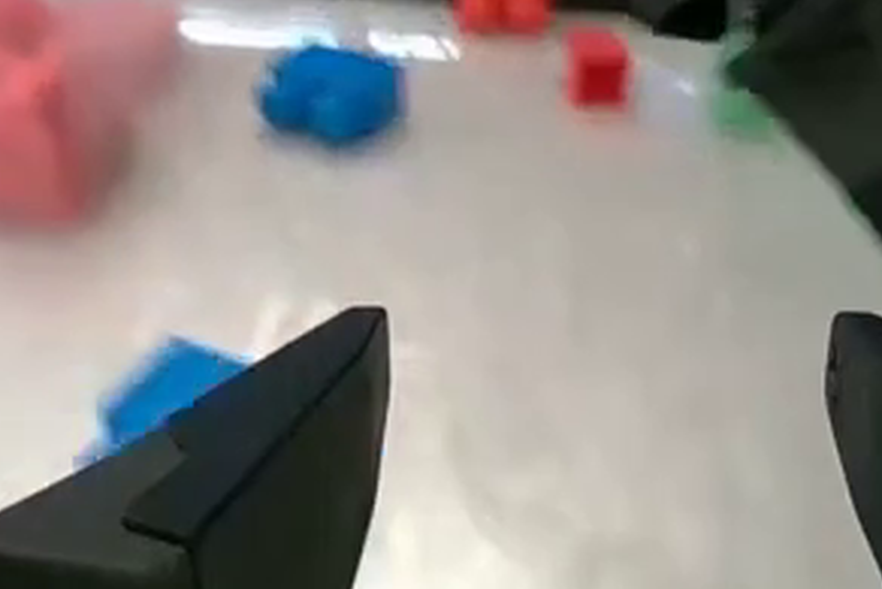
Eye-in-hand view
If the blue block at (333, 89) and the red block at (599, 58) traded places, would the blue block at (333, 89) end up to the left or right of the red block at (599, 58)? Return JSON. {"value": "right"}
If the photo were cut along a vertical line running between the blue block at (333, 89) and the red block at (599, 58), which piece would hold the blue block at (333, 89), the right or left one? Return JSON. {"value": "left"}
